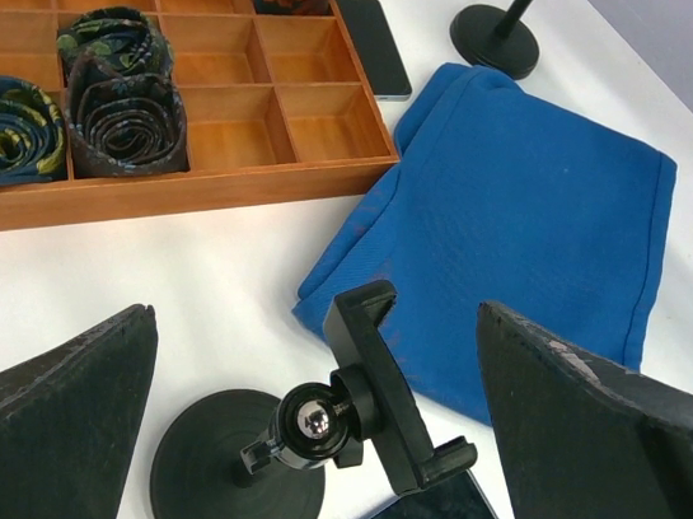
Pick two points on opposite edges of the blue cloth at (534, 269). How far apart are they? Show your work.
True span: about 26.8 cm
Edge pixels: (372, 189), (647, 325)
Apparent span = sqrt((647 - 372)^2 + (325 - 189)^2) = 307 px
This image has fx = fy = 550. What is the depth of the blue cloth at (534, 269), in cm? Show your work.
Distance = focal length * true span / apparent span = 550 * 26.8 / 307 = 48.0 cm
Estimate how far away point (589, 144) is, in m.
0.55
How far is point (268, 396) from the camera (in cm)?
38.4
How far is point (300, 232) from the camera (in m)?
0.46
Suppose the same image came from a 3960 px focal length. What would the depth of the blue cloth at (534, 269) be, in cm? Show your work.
Distance = focal length * true span / apparent span = 3960 * 26.8 / 307 = 345.7 cm
